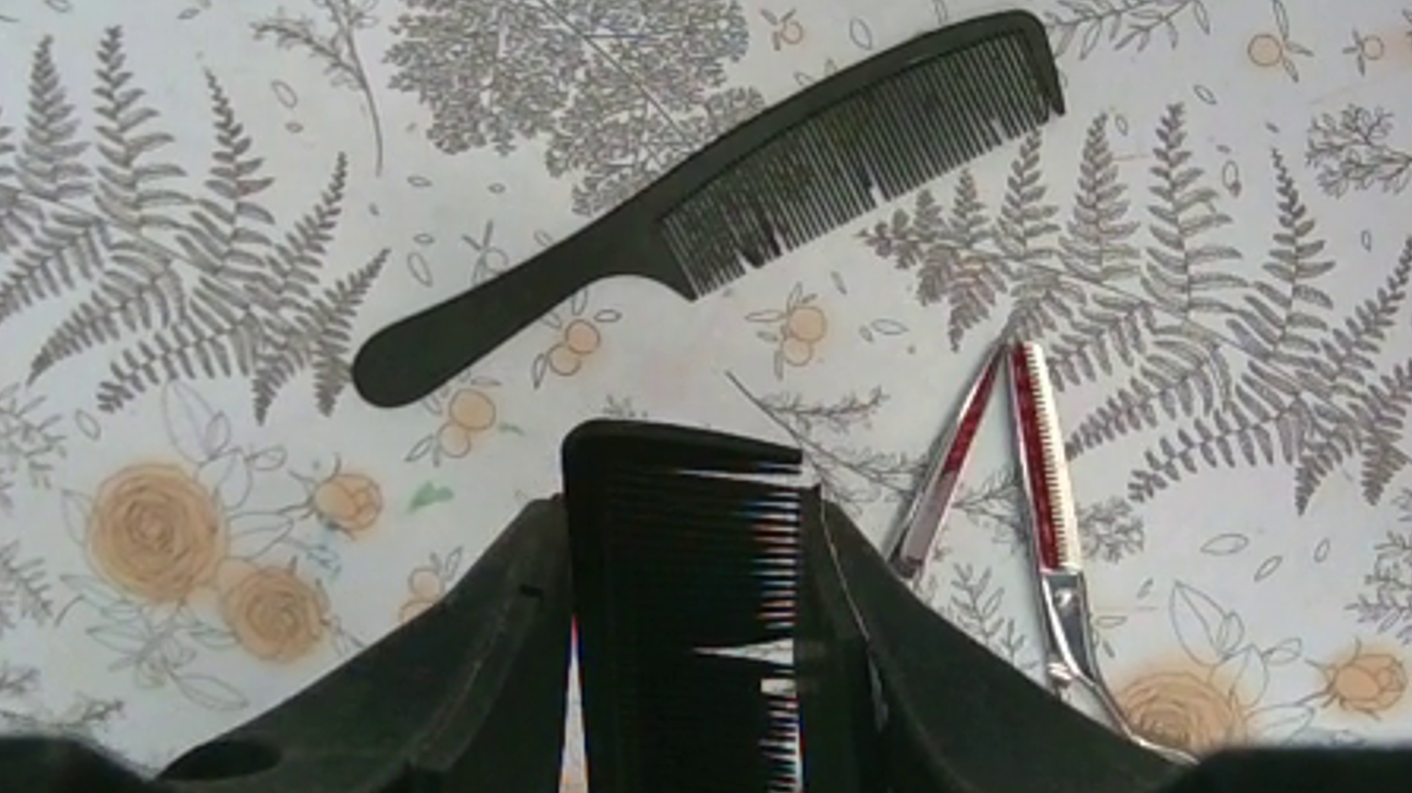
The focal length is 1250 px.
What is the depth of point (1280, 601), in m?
0.337
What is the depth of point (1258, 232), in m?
0.327
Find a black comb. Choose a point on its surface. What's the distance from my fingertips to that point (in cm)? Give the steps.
Where the fingertips would meet: pixel (687, 528), depth: about 14.9 cm
Black comb: pixel (911, 115), depth: about 32.6 cm
Forward = object depth - fingertip depth = 32.6 - 14.9 = 17.7 cm
Right of the fingertips: about 5.7 cm
Down from the fingertips: about -8.5 cm
Total distance = sqrt(forward^2 + right^2 + down^2) = sqrt(17.7^2 + 5.7^2 + (-8.5)^2) = 20.4 cm
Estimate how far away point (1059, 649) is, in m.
0.340
